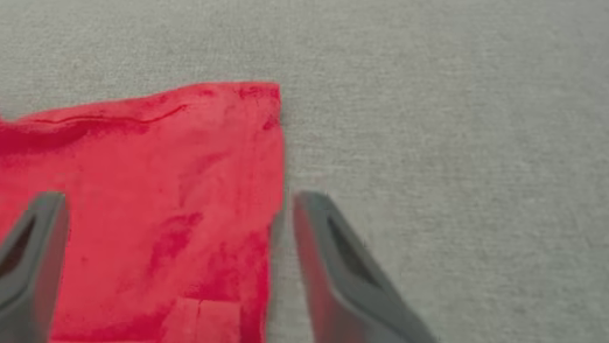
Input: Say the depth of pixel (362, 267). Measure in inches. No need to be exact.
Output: 4 in
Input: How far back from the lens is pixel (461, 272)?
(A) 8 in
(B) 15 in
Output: (A)
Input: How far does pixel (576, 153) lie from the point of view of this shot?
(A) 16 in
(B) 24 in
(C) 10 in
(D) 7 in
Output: (C)
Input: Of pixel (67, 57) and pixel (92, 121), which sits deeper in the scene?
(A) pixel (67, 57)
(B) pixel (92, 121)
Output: (A)
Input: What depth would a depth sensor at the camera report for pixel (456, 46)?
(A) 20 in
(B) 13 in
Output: (B)
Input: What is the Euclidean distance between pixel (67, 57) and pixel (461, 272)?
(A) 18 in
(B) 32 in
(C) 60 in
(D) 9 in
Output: (D)
